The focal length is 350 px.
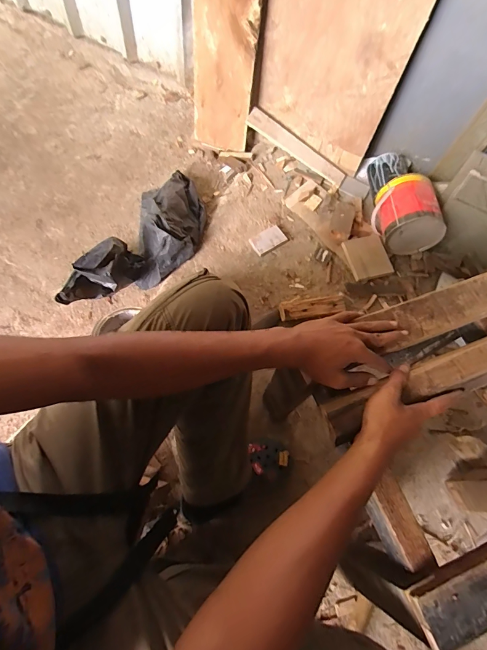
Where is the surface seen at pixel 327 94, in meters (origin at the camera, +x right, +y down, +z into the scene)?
(0.235, -0.648, 0.965)

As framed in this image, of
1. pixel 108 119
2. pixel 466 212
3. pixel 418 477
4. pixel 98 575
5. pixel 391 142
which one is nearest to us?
pixel 98 575

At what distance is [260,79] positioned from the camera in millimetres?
1025

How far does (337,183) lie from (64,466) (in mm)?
1060

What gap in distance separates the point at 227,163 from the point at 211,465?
928 mm

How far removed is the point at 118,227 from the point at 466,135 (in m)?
0.99

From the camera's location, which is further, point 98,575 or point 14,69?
point 14,69

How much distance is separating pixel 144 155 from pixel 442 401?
1118 millimetres

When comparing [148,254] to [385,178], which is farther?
[385,178]

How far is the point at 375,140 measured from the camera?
42.32 inches

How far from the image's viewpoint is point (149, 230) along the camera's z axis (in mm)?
875

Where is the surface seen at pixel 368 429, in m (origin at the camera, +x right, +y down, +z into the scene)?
(0.149, 0.124, 0.417)

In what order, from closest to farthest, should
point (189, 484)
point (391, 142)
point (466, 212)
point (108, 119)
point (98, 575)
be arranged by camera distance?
point (98, 575)
point (189, 484)
point (466, 212)
point (391, 142)
point (108, 119)

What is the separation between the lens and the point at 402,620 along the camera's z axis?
1.460 feet

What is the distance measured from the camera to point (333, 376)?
436 millimetres

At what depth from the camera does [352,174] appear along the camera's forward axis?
1.11 m

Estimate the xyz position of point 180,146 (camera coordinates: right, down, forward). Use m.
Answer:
(-0.213, -0.599, 1.145)

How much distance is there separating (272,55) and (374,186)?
1.542 ft

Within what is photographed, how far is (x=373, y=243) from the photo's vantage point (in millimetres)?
1021

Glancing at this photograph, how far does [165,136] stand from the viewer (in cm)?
115.0

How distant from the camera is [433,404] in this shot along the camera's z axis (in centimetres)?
45.6

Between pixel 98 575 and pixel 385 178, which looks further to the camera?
pixel 385 178

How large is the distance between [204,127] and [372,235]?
628mm
